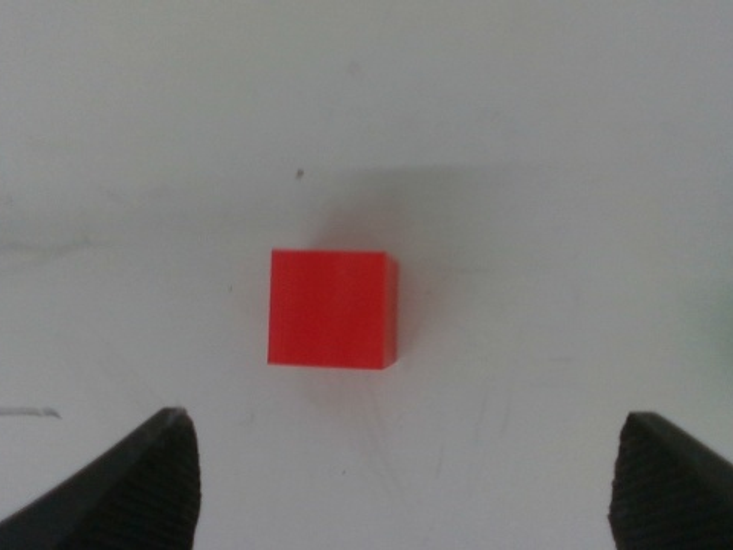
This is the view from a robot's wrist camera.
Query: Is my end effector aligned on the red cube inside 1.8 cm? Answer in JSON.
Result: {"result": false}
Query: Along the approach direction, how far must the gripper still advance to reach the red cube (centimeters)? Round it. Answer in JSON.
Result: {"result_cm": 16}
